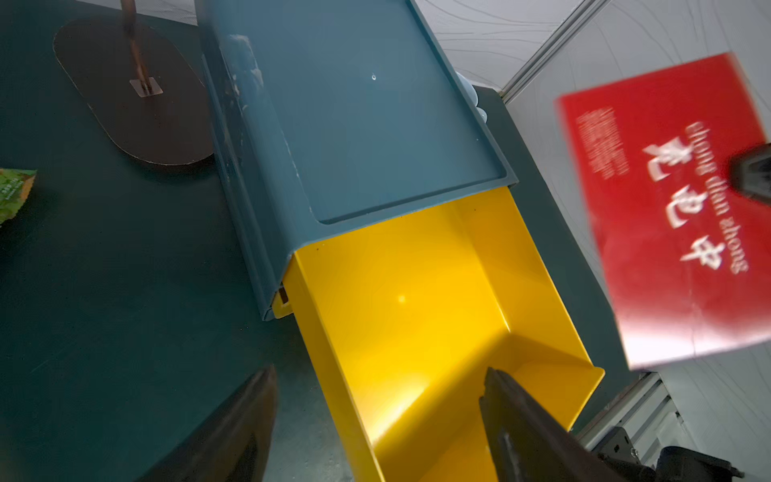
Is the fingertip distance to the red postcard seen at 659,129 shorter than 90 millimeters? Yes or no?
No.
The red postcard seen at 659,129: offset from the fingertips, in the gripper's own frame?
Right: 148 millimeters, up: 69 millimeters and forward: 89 millimeters.
